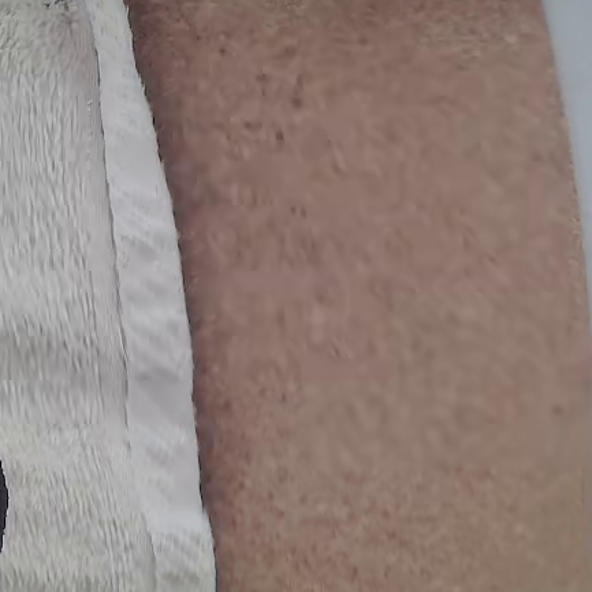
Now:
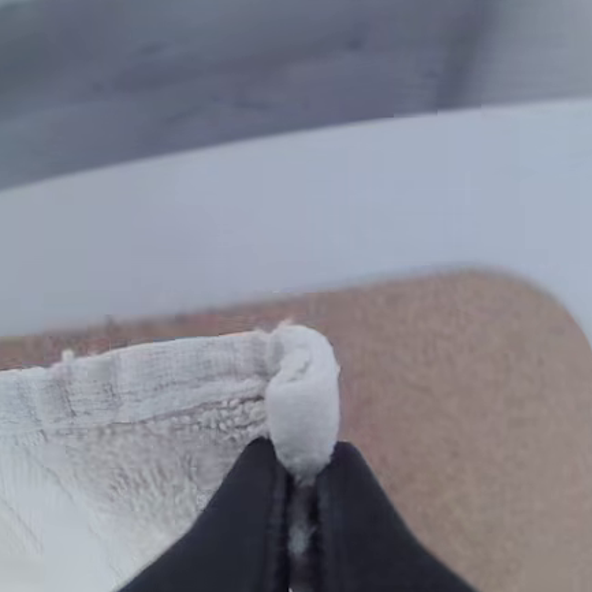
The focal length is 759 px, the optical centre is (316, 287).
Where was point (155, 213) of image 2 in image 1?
out of view
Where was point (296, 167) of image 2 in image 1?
out of view
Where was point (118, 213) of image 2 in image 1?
out of view
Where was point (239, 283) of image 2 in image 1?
out of view
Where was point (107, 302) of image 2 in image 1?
out of view
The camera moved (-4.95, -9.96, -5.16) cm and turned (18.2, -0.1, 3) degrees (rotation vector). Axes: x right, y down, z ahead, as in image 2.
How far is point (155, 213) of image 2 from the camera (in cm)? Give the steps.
Match in image 1: out of view, so can't triangulate
Estimated depth ≈ 24.7 cm
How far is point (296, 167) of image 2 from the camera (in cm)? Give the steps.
Match in image 1: out of view, so can't triangulate
Estimated depth ≈ 25.2 cm
